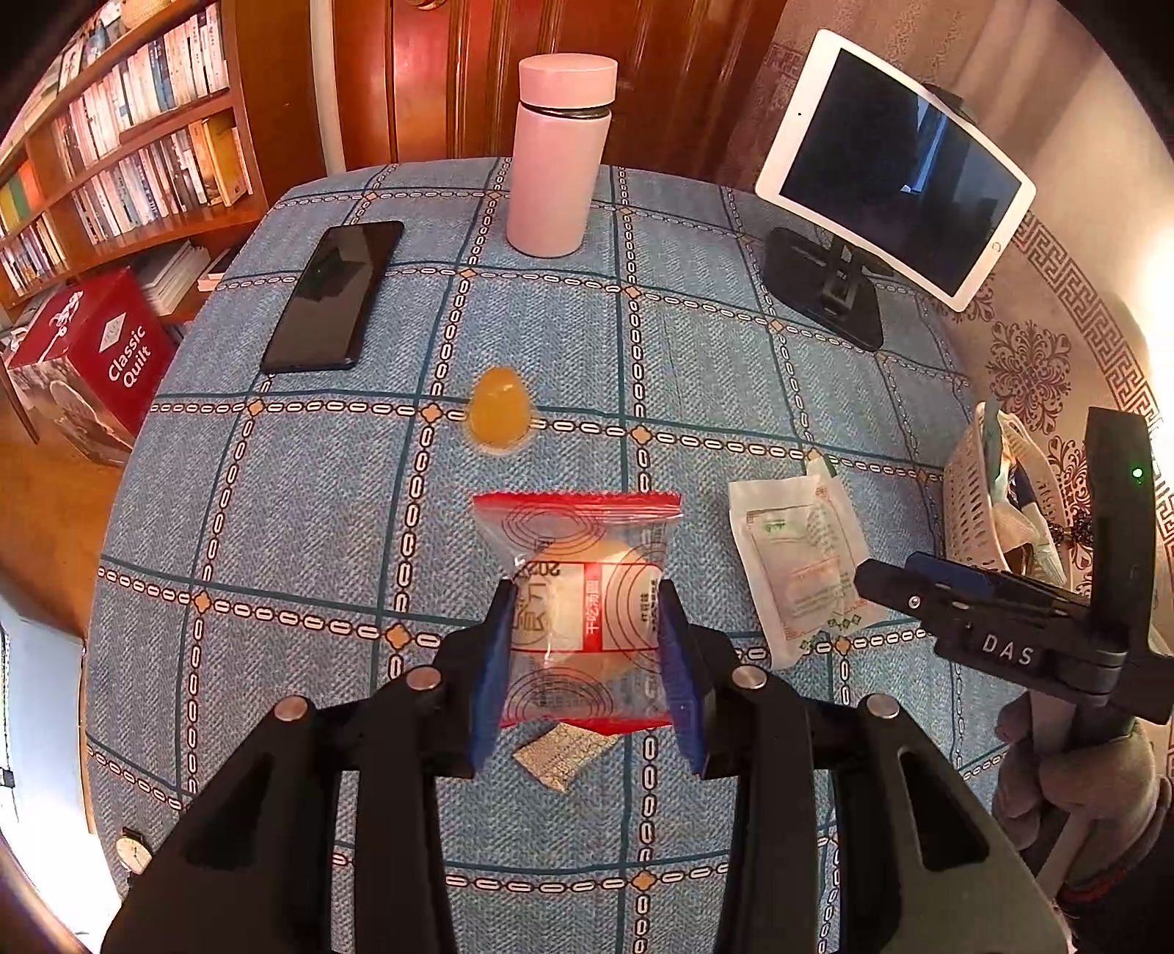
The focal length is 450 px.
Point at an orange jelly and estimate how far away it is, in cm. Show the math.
Location: (499, 407)
Endpoints: (465, 410), (536, 410)
Size in pixels = 536 - 465 = 71 px
Real size ~ 3.9 cm
Depth = focal length * real size / size in pixels = 450 * 3.9 / 71 = 24.7 cm
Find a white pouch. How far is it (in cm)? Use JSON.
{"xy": [797, 561], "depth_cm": 23.5}
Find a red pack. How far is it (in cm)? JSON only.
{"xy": [580, 609], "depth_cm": 10.5}
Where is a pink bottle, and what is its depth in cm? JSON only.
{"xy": [562, 154], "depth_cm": 24.4}
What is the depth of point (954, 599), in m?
0.123
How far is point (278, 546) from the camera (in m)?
0.205
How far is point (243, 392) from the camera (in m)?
0.238
